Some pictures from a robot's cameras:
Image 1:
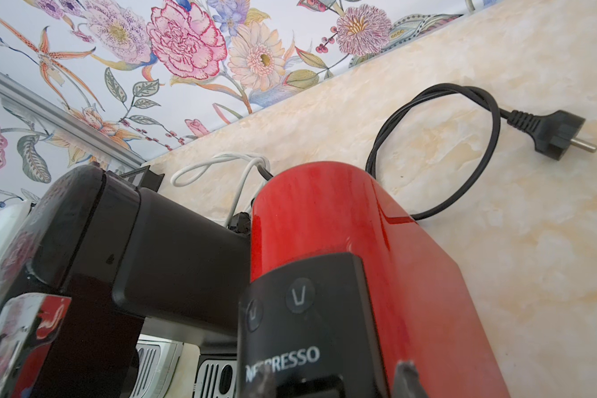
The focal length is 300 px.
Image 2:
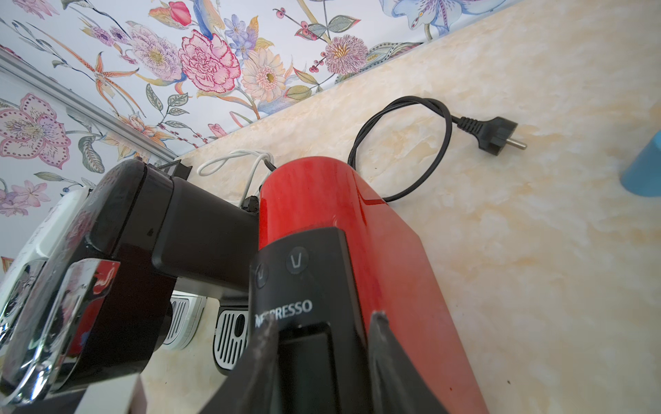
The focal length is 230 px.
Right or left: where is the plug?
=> Right
